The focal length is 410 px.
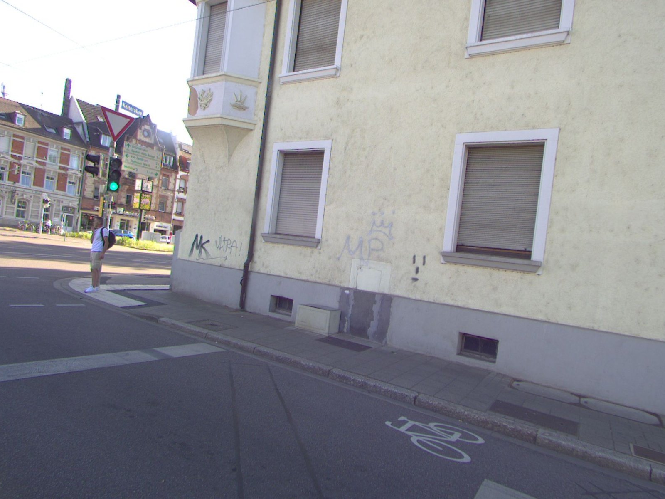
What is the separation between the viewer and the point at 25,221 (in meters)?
50.7

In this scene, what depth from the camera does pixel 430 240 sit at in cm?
696

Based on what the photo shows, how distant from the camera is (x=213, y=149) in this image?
9.91 meters

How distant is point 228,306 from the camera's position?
9293 mm

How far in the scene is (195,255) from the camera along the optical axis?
10.2 m

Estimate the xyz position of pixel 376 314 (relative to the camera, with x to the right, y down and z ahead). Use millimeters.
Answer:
(801, 1121, 7292)

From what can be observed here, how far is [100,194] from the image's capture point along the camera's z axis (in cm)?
5787

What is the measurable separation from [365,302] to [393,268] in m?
0.79

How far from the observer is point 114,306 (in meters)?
8.40

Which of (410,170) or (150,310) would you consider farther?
(150,310)

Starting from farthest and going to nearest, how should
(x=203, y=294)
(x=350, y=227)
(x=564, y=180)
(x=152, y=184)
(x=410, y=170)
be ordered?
(x=152, y=184)
(x=203, y=294)
(x=350, y=227)
(x=410, y=170)
(x=564, y=180)

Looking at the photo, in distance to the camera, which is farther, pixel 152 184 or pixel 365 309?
pixel 152 184

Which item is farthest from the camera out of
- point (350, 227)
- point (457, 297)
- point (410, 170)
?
point (350, 227)

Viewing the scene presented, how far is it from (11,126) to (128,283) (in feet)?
167

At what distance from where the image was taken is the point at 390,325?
280 inches

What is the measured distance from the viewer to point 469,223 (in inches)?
265

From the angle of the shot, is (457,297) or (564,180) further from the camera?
(457,297)

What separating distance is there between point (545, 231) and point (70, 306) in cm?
840

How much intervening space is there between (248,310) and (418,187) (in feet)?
14.6

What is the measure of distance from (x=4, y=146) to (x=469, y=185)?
5885 centimetres

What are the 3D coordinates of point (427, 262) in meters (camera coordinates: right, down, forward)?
(1.62, 0.22, 6.94)

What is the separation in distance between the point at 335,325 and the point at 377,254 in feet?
4.84

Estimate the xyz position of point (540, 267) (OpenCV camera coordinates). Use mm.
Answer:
(3047, 254, 5904)
